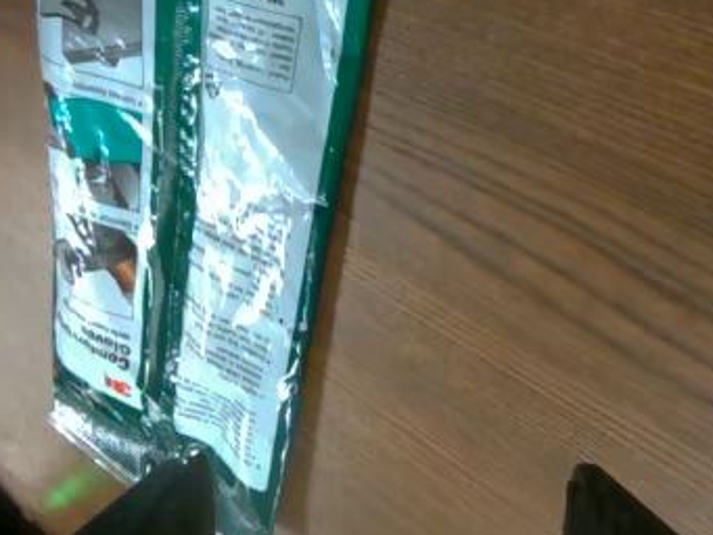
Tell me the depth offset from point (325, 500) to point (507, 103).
-8.9 centimetres
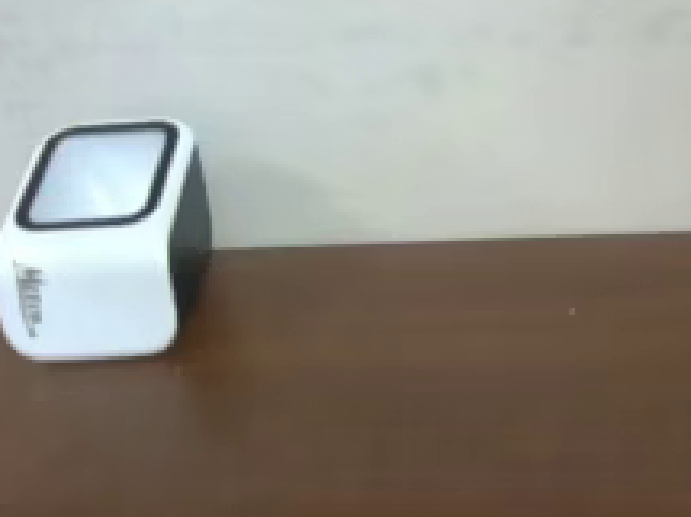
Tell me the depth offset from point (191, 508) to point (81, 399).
9.8 centimetres
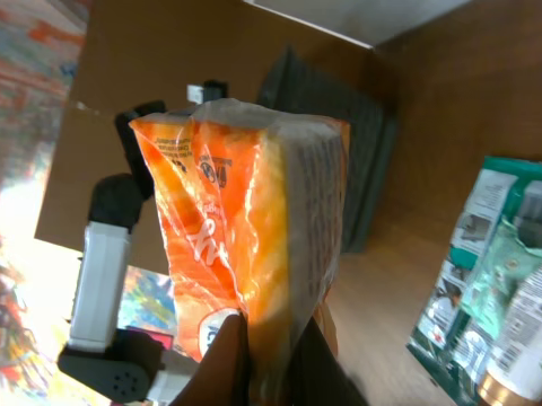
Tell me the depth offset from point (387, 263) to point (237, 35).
34.7 centimetres
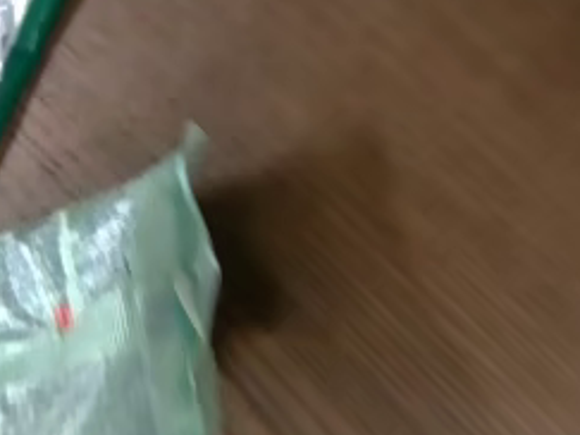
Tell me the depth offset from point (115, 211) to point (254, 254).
2.8 centimetres
